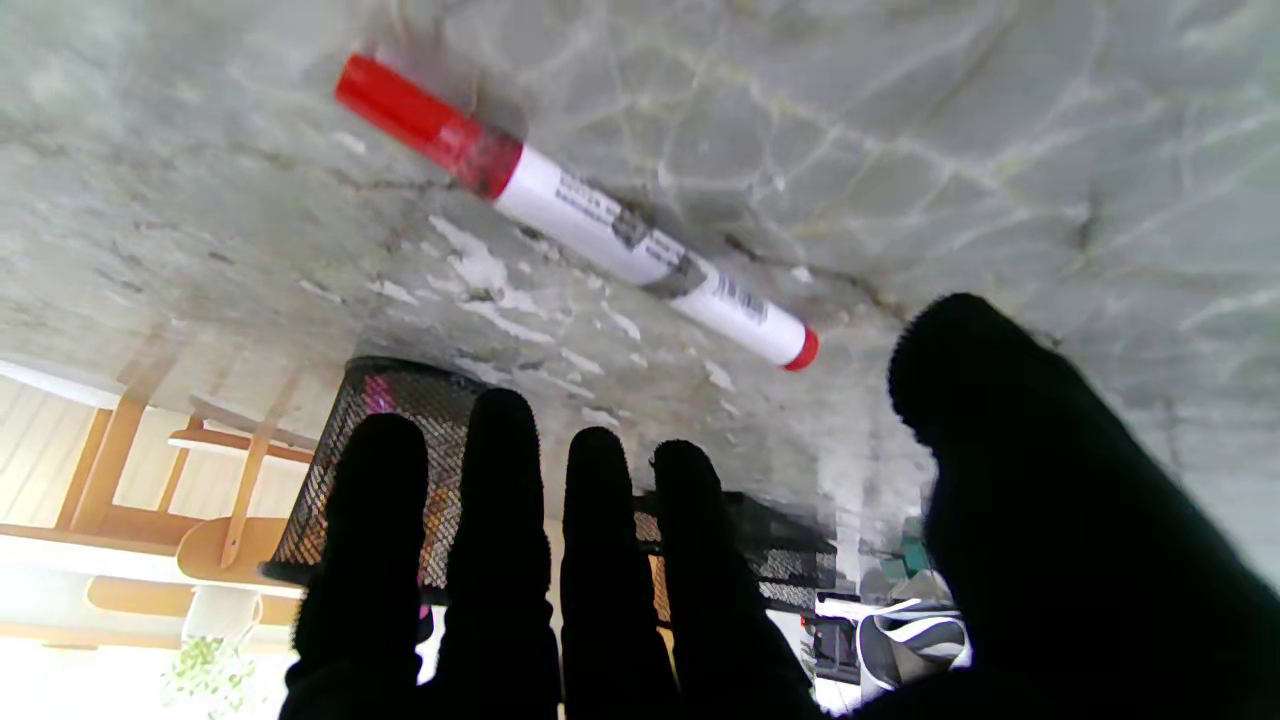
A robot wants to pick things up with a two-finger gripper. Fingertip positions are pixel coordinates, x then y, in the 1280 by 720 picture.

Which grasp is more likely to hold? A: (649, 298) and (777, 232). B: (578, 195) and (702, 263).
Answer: A

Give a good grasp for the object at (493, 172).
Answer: [[582, 269], [720, 175]]

